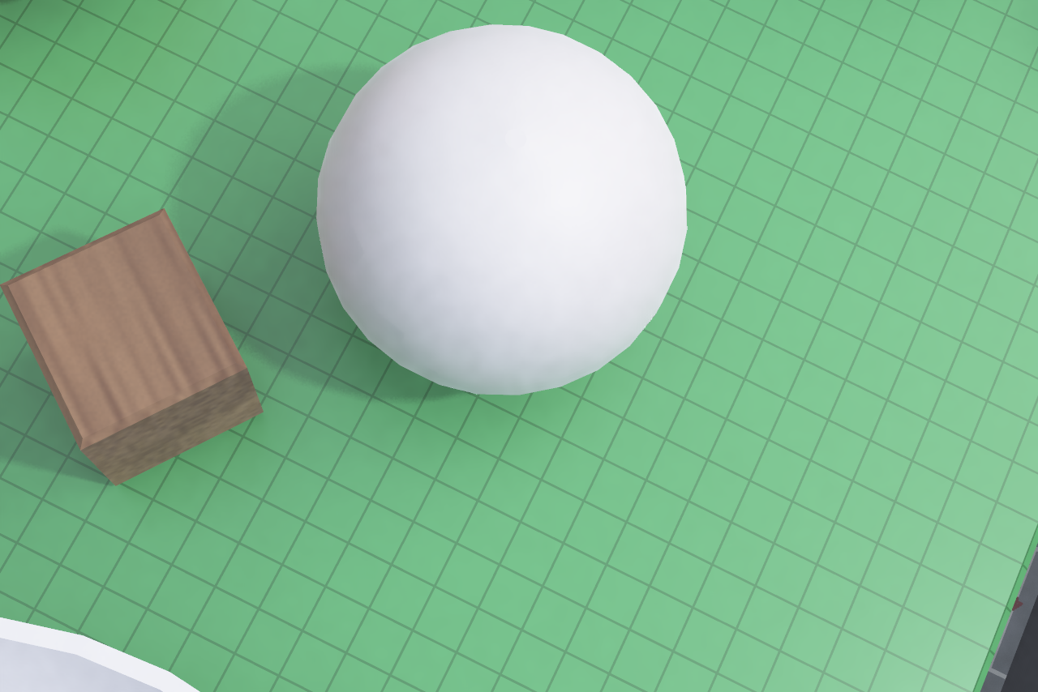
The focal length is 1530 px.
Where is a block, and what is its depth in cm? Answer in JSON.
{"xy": [133, 348], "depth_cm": 26.3}
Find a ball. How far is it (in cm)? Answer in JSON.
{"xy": [501, 210], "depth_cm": 24.4}
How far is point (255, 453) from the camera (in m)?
0.296
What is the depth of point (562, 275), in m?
0.249
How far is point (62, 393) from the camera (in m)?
0.260
